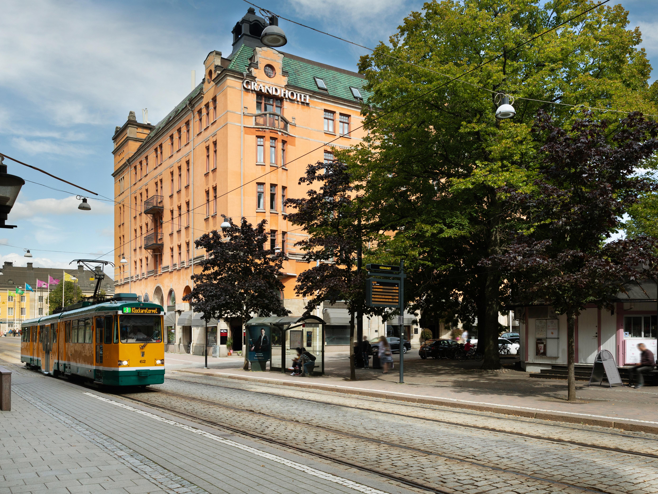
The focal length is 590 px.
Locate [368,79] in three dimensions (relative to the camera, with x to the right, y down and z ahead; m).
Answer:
(1.71, -7.29, 25.75)

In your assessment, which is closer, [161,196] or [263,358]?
[263,358]

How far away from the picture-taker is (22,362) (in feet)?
126

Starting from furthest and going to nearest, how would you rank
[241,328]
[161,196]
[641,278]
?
[161,196]
[241,328]
[641,278]

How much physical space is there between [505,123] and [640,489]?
15421 millimetres

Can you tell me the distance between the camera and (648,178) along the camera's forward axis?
69.0 feet

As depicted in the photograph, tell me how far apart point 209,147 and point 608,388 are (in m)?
36.5

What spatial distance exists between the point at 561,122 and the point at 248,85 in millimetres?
28403

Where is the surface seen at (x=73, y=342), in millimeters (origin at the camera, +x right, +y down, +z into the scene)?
(-9640, 3590, 22453)

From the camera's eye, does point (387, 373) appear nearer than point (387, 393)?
No

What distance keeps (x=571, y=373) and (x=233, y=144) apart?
33.7 meters

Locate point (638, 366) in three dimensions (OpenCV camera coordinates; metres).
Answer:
(9.39, 3.61, 17.70)

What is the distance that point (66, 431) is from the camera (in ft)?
33.4

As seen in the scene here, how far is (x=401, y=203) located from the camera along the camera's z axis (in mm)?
24019

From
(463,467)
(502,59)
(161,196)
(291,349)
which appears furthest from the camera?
(161,196)

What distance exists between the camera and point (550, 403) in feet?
46.0

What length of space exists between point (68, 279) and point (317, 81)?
35584 millimetres

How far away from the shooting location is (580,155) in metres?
14.2

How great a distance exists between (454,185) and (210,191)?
29.2 m

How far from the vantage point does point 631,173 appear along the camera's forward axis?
14756mm

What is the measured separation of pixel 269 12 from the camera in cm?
1331

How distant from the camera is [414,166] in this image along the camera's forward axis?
2368cm

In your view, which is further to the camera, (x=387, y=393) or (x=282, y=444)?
(x=387, y=393)
